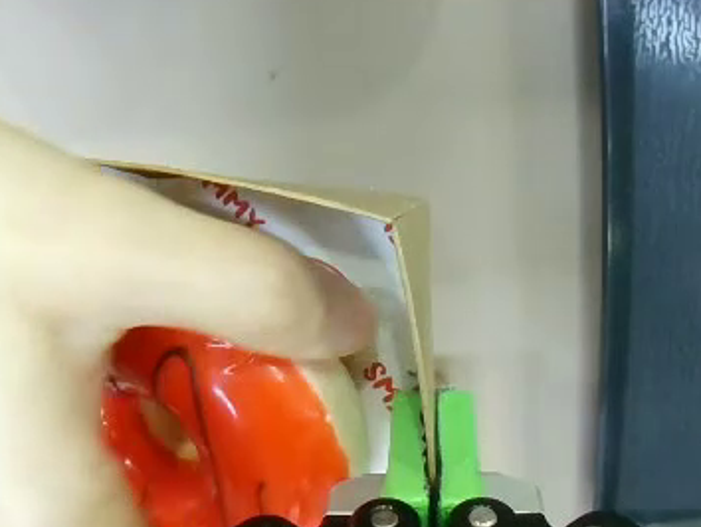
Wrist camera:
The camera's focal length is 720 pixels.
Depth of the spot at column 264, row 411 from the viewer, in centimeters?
15.2 cm

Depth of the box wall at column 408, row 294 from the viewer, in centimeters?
14.0 cm

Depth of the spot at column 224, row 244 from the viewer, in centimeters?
12.7 cm

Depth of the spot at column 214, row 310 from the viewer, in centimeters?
12.6 cm

